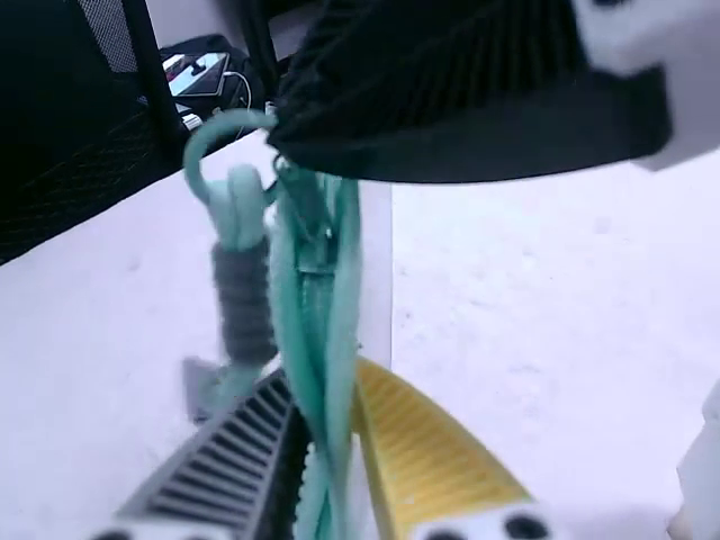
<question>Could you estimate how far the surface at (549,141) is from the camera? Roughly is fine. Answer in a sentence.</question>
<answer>Judging by eye, the surface at (549,141) is 3 inches from the camera.</answer>
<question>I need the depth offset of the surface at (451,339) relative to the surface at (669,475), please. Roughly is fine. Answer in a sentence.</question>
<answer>The distance from the camera to the surface at (451,339) minus the distance to the surface at (669,475) comes out to 3 inches.</answer>
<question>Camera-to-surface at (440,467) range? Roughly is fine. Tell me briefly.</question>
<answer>The depth of the surface at (440,467) is 4 inches.</answer>
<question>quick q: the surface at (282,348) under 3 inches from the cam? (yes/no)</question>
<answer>no</answer>
